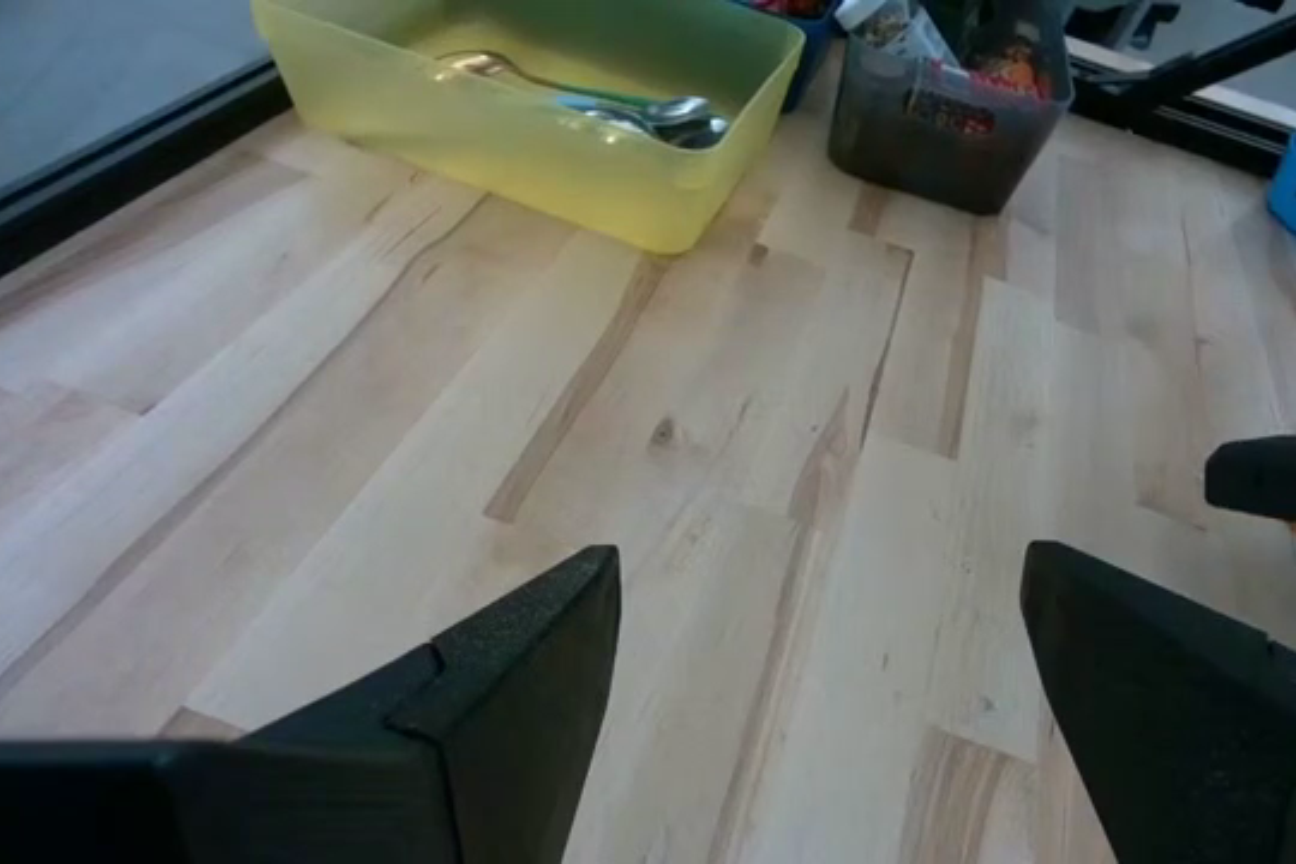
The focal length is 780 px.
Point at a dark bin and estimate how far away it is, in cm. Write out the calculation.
Position in the image: (958, 169)
Endpoints: (843, 75), (1060, 117)
Span in pixels = √((1060 − 843)² + (117 − 75)²) = 221 px
Actual span ≈ 13.1 cm
Depth = focal length × actual span / span in pixels = 780 × 13.1 / 221 = 46.2 cm
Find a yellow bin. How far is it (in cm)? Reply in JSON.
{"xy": [474, 128], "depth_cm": 38.8}
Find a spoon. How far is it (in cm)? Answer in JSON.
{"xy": [666, 111], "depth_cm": 47.3}
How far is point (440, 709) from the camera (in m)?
0.06
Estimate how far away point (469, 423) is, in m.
0.32
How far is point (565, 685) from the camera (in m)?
0.08
